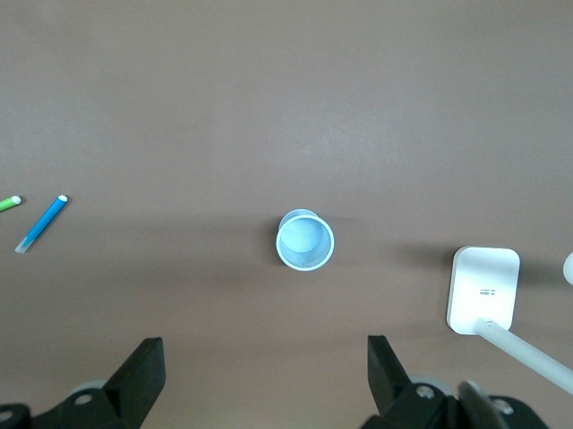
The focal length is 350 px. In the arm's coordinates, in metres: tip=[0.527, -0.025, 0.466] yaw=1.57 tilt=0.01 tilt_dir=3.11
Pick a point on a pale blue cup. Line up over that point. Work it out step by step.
Pale blue cup: at (278, 242)
Where the gripper would land: (279, 224)
Offset right in the picture ~ -0.001 m
Offset up in the picture ~ -0.022 m
Picture right, in the arm's axes = (cos(yaw), sin(yaw)) = (cos(1.57), sin(1.57)) = (0.001, 1.000)
Picture up, in the arm's axes = (-sin(yaw), cos(yaw)) = (-1.000, 0.001)
Move = offset right * picture right + offset up * picture up = -0.001 * (0.001, 1.000) + (-0.022) * (-1.000, 0.001) = (0.022, -0.001) m
Target = tip + move = (0.527, -0.025) + (0.022, -0.001) = (0.549, -0.026) m
Distance to move = sqrt(0.022**2 + (-0.001)**2) = 0.022 m
Lined up before the move (within 0.02 m)? 0.022 >= 0.02, so no
